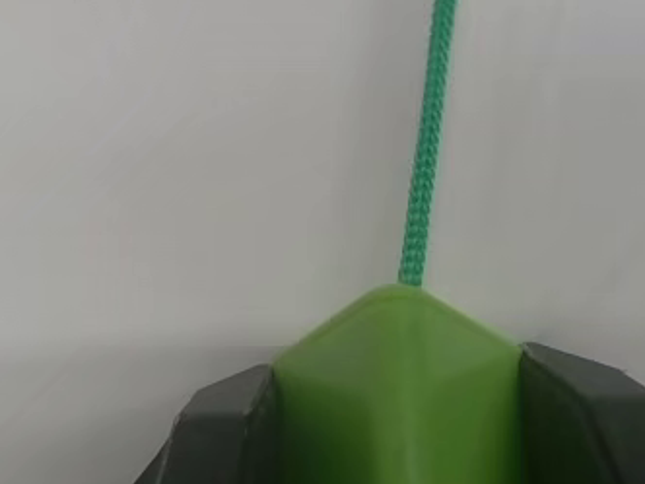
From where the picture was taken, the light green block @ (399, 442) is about 3.2 inches away.
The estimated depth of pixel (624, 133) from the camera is 4.2 inches.
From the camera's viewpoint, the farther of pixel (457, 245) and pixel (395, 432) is pixel (457, 245).
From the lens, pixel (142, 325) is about 4.3 inches away.
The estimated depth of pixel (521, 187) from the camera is 4.2 inches.
